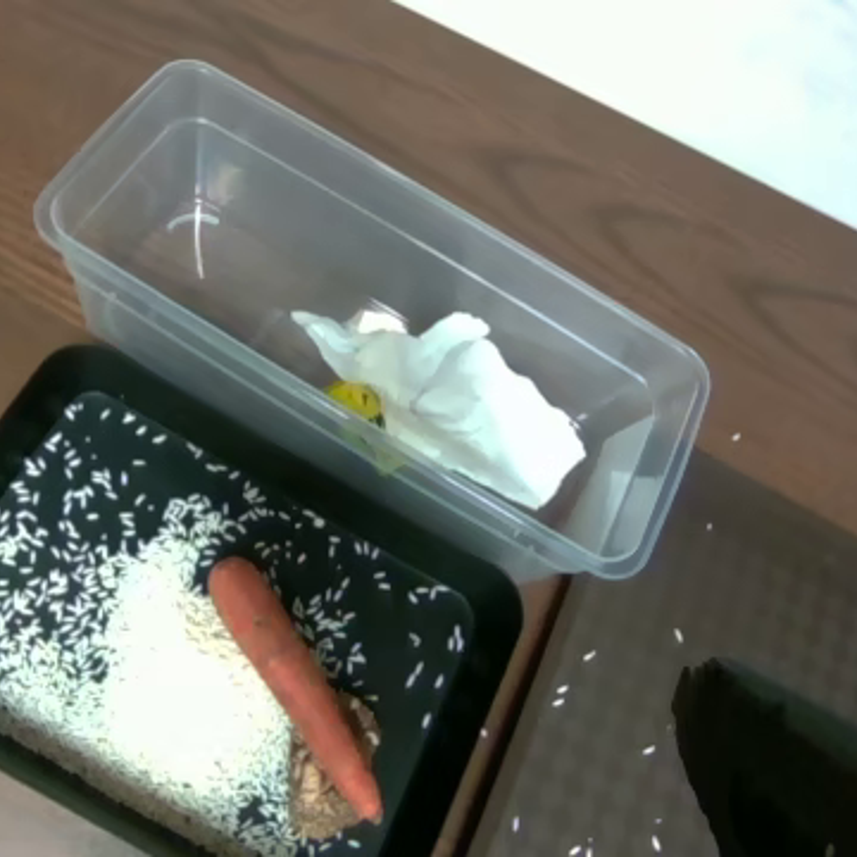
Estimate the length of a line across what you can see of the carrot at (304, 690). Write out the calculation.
Real span ≈ 13.3 cm
Endpoints: (218, 562), (383, 807)
Apparent span = sqrt((383 - 218)^2 + (807 - 562)^2) = 295 px
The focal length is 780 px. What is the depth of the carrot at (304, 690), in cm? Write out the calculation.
Distance from the camera = focal length * real span / apparent span = 780 * 13.3 / 295 = 35.2 cm
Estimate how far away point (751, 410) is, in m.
0.497
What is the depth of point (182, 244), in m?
0.466
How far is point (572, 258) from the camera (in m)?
0.516
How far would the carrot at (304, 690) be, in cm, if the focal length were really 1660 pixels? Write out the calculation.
Distance from the camera = focal length * real span / apparent span = 1660 * 13.3 / 295 = 74.8 cm
